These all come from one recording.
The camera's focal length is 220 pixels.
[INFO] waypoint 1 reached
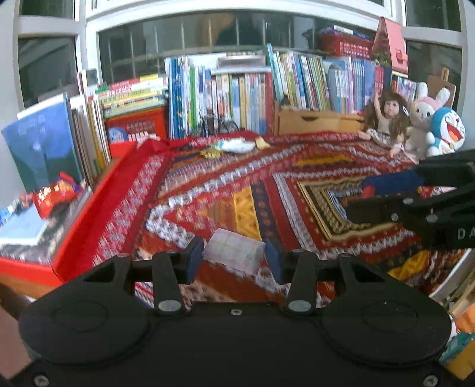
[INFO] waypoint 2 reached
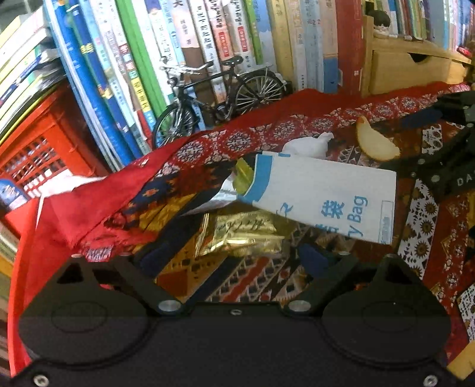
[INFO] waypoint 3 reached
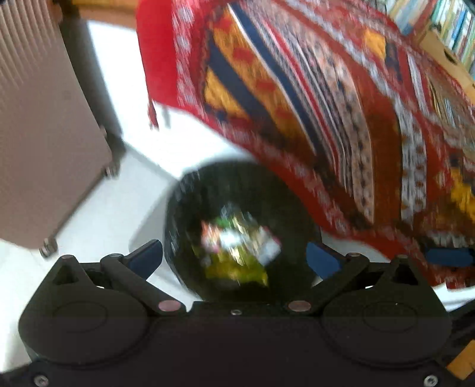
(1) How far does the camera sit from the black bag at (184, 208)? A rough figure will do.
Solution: 374mm
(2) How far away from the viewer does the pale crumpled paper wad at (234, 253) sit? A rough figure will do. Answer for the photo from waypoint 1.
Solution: 145mm
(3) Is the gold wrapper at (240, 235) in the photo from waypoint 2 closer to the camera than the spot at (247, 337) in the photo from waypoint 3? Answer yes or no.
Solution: no
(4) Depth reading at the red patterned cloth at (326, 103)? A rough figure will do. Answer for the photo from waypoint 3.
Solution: 215mm
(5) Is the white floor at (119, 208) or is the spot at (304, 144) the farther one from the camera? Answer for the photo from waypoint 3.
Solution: the white floor at (119, 208)
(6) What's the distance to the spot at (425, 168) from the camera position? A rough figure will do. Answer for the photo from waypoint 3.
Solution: 186mm
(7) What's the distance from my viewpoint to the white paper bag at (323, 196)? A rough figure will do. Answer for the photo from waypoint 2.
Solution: 156mm
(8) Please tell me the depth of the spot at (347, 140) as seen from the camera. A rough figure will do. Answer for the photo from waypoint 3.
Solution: 240mm
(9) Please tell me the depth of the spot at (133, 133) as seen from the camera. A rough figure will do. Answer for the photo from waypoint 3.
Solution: 661mm
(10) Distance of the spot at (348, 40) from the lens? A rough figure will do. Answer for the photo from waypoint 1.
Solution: 649mm
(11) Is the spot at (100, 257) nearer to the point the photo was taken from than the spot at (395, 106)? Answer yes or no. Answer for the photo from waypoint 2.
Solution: yes
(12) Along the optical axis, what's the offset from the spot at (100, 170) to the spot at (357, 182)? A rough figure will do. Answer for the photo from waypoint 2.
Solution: -83mm
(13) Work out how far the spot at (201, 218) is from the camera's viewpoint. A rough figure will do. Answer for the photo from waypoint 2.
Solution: 189mm
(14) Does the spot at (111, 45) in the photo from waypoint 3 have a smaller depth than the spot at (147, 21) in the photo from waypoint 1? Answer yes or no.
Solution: yes
